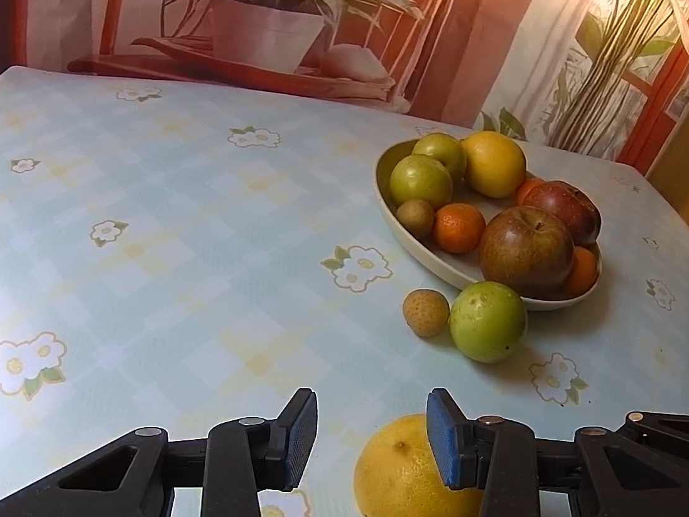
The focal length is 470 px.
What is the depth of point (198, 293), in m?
0.248
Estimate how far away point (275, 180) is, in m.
0.338
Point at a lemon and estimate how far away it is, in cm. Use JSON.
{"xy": [404, 471], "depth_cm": 14.4}
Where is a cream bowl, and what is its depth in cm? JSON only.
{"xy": [382, 179], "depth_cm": 33.2}
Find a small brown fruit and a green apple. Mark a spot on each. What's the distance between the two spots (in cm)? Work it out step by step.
Small brown fruit: pixel (426, 312), depth: about 26.2 cm
Green apple: pixel (487, 321), depth: about 24.2 cm
Difference in the image plane: about 3.0 cm
Depth difference = 26.2 - 24.2 = 2.0 cm
Total distance = sqrt(difference in the image plane^2 + depth difference^2) = sqrt(3.0^2 + 2.0^2) = 3.6 cm
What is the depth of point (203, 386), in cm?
21.1
